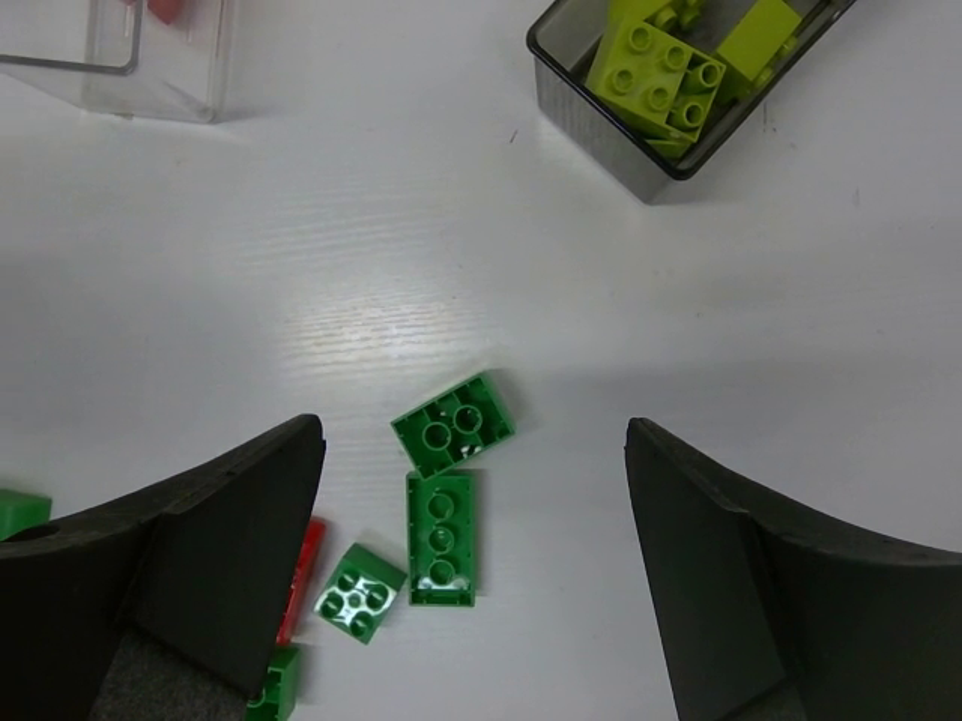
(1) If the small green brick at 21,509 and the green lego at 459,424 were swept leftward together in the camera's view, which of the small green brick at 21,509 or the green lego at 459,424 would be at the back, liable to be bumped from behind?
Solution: the green lego
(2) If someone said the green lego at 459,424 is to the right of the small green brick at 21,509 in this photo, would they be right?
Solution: yes
